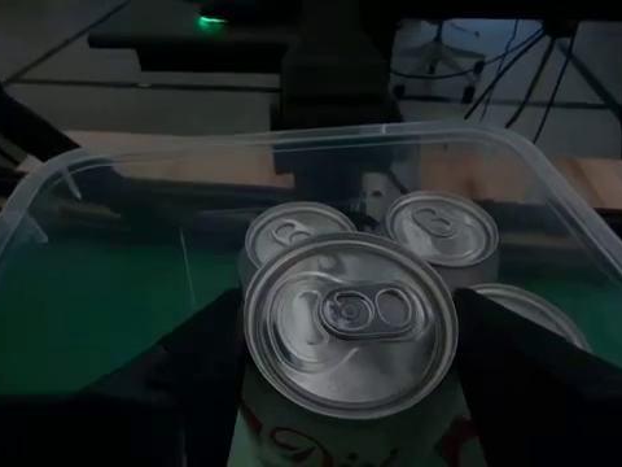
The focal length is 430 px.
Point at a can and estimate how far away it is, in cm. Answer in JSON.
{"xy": [353, 319], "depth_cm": 9.5}
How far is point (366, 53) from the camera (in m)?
0.28
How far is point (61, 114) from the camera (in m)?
2.49
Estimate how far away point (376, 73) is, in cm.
27.2
